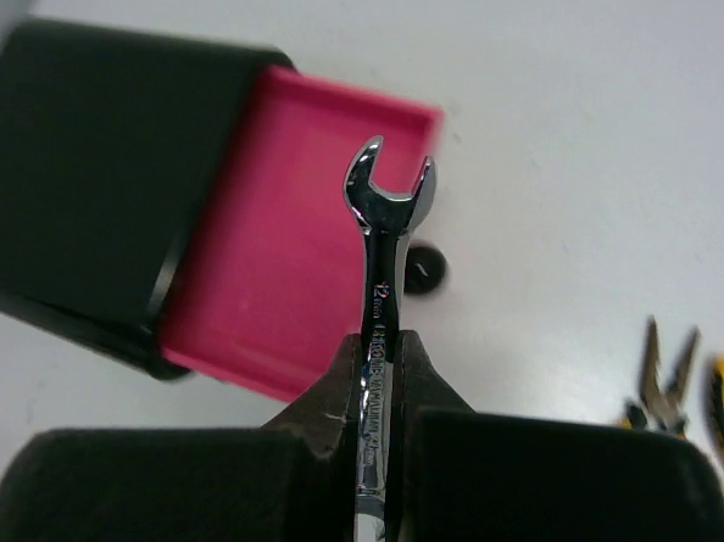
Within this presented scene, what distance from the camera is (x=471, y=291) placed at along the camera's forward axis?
0.373 metres

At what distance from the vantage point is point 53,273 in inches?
10.62

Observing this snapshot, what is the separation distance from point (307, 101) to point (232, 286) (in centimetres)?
11.8

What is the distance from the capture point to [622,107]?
0.378 metres

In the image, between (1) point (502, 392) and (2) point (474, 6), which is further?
(2) point (474, 6)

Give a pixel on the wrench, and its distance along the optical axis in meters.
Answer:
(383,267), 0.129 meters

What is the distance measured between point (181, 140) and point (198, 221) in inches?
1.98

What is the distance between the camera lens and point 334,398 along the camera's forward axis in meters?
0.094

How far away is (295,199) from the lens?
280mm

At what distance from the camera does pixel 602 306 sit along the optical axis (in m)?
0.345

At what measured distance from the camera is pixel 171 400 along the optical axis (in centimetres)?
42.8

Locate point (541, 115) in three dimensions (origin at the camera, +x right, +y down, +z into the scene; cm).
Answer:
(14.8, -12.8, 39.0)

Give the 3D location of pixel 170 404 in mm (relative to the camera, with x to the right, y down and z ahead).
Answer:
(-171, 119, 427)

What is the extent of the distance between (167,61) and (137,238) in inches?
4.50

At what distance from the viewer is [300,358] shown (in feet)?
0.855

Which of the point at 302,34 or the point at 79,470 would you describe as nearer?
the point at 79,470

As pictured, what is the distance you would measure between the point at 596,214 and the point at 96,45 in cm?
37.0
